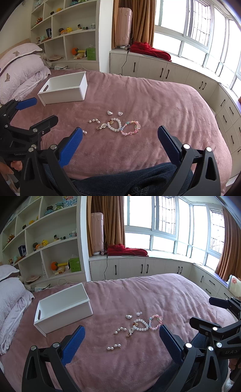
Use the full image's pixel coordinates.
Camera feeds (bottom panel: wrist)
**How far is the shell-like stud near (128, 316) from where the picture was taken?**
The shell-like stud near (128, 316) sits about 40.9 cm away.

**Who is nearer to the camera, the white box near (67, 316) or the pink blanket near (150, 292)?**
The white box, by the look of it.

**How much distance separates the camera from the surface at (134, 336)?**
Somewhere near 34.0 cm.

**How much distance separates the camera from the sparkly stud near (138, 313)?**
Estimated at 42.4 cm.

